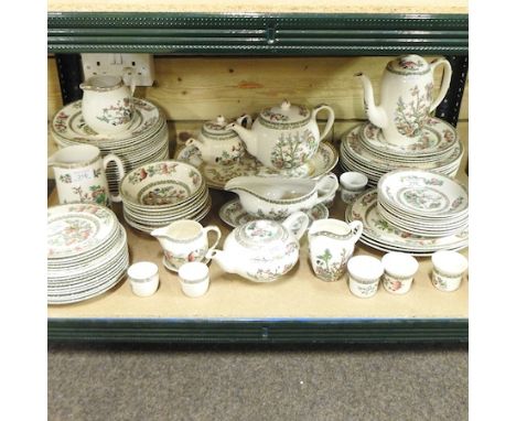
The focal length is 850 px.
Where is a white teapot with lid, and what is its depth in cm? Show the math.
Location: (285, 136)
Edge pixels: (246, 144), (332, 123)
Apparent span = √((332 − 246)² + (144 − 123)²) = 89 px
Physical span ≈ 16.4 cm
Depth = focal length × physical span ÷ apparent span = 850 × 16.4 ÷ 89 = 156.6 cm
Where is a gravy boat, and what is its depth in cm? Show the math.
Location: (281, 194)
Edge pixels: (226, 190), (335, 191)
Apparent span = √((335 − 226)² + (191 − 190)²) = 109 px
Physical span ≈ 19.7 cm
Depth = focal length × physical span ÷ apparent span = 850 × 19.7 ÷ 109 = 153.6 cm
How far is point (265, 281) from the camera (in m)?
1.454
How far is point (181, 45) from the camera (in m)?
1.307
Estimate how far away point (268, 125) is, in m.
1.574
